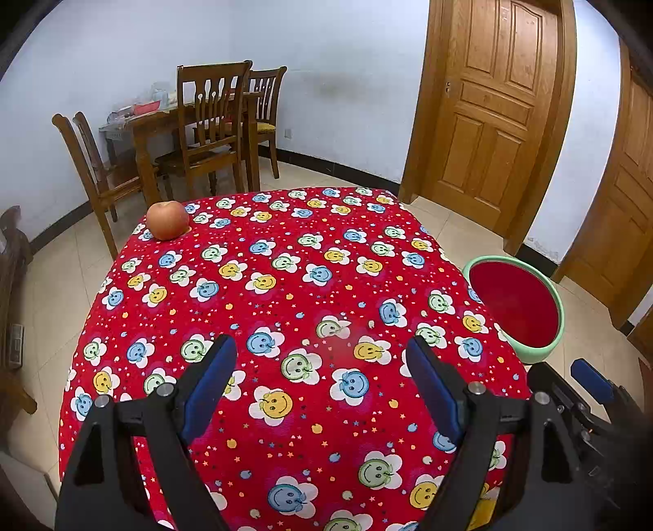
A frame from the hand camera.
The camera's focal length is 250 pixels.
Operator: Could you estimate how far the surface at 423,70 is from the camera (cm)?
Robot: Close to 111.1 cm.
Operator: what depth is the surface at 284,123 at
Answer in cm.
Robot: 199.5 cm or so.
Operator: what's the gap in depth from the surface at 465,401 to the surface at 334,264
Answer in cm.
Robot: It's 27.6 cm deeper.
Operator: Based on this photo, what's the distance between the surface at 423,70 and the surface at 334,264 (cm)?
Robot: Just about 159.2 cm.
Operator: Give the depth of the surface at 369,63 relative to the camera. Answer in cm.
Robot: 128.2 cm or so.
